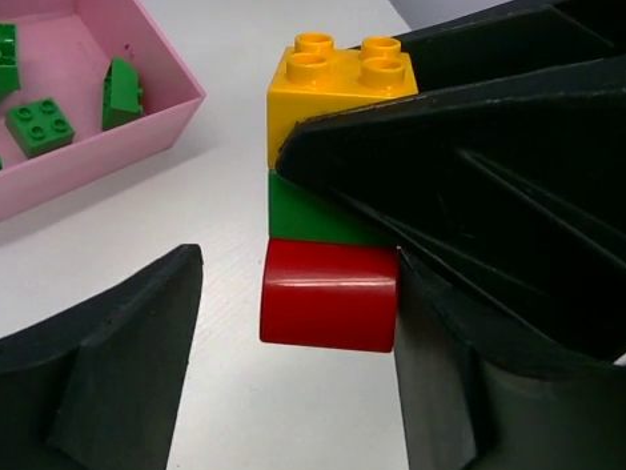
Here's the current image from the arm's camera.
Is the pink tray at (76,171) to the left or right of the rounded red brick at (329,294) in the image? Left
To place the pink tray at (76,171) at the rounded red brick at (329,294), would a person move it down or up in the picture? Down
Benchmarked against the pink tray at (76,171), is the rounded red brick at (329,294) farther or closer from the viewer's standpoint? Closer
